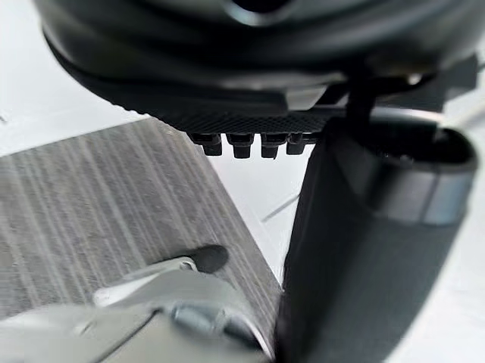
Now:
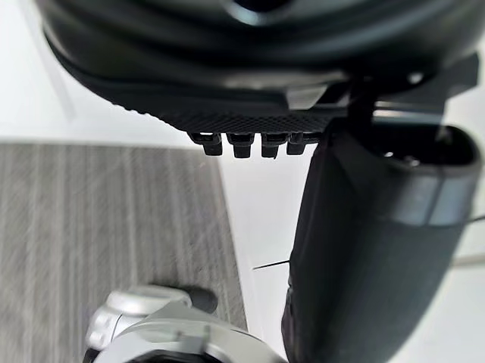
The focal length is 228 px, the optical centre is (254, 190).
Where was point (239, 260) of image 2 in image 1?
[246, 218]
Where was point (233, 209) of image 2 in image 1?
[221, 171]
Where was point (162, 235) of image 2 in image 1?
[157, 221]
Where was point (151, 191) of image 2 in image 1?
[127, 180]
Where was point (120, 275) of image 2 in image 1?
[131, 274]
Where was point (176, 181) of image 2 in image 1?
[149, 161]
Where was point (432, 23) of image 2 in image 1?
on the gripper
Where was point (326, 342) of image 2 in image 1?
on the gripper
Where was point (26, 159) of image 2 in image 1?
out of view
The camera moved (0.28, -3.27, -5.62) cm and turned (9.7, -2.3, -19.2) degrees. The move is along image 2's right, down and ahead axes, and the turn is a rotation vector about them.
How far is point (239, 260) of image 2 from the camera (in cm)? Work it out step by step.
Same point in image 1: (246, 218)
Lens distortion: small
With the camera's turn undone = (246, 218) rotated by (-9.7, 2.3, 19.2) degrees = (239, 255)
Disparity in y = 255 − 260 = -5 px, too small to triangulate
Depth ≈ 69.9 cm
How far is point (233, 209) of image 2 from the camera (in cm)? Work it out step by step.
Same point in image 1: (221, 171)
Lens distortion: small
With the camera's turn undone = (221, 171) rotated by (-9.7, 2.3, 19.2) degrees = (232, 201)
Disparity in y = 201 − 209 = -8 px, too small to triangulate
Depth ≈ 75.0 cm
